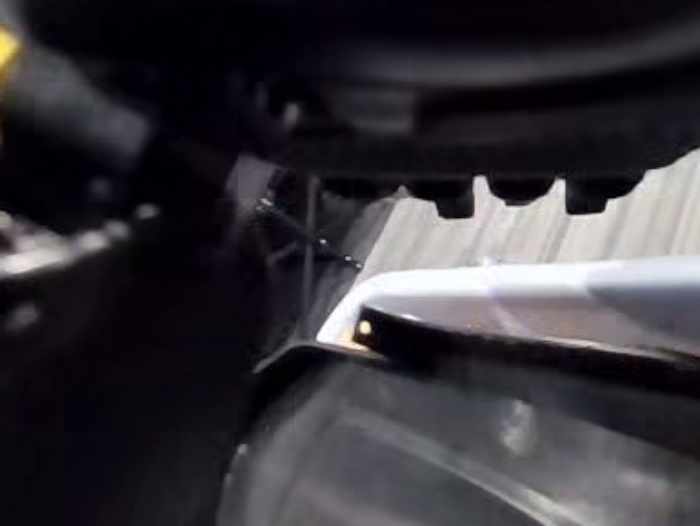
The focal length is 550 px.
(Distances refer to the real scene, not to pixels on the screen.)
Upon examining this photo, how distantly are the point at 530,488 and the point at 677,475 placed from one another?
0.129ft

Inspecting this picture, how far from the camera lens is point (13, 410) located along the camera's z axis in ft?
0.164

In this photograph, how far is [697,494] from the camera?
0.399 ft

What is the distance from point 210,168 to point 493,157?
0.108 ft

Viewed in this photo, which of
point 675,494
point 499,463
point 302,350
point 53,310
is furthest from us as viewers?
point 302,350

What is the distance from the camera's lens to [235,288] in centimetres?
6.3

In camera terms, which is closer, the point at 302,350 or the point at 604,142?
the point at 604,142

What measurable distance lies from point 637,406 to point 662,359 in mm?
16

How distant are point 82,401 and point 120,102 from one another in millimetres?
29

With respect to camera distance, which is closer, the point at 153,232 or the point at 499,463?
the point at 153,232

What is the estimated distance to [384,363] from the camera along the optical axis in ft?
0.705

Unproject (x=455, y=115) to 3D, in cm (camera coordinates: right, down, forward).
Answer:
(1.2, -1.6, 6.0)

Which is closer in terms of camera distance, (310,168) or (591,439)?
(310,168)

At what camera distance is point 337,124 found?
0.063 metres

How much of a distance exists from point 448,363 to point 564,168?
0.132 m

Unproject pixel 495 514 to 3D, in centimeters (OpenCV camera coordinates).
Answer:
(4.2, 7.2, 14.9)

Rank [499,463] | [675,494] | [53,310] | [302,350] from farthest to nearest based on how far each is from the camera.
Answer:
[302,350] → [499,463] → [675,494] → [53,310]

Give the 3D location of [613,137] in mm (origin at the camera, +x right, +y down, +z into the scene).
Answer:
(30, -14, 61)

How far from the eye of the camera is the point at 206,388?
0.063 metres

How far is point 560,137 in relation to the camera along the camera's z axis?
62 mm

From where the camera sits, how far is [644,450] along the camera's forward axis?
5.25 inches

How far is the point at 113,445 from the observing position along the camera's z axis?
57 mm

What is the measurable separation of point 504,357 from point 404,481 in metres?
0.052
